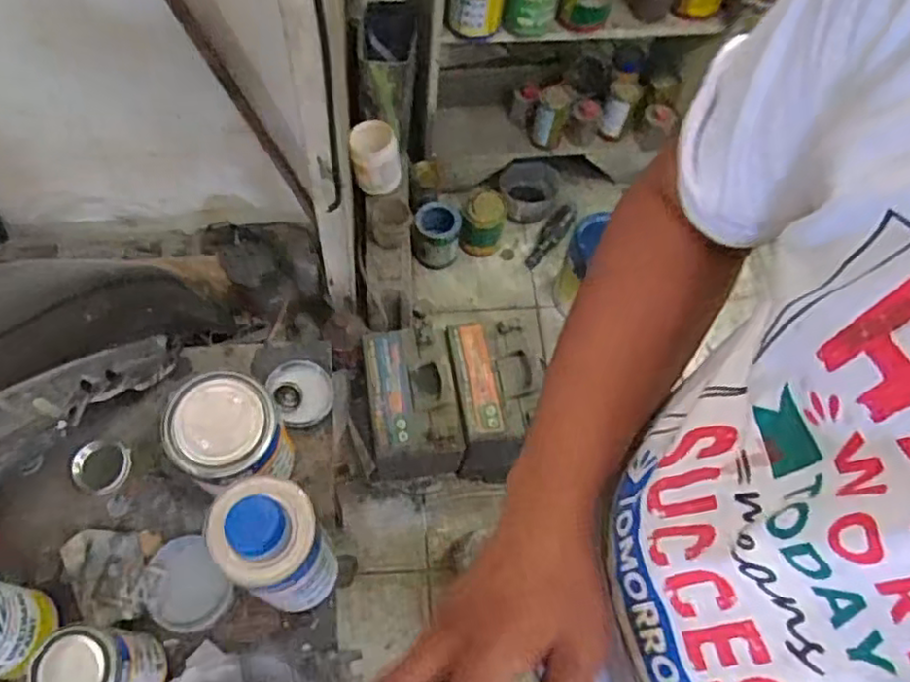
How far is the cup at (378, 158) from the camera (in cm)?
144.6
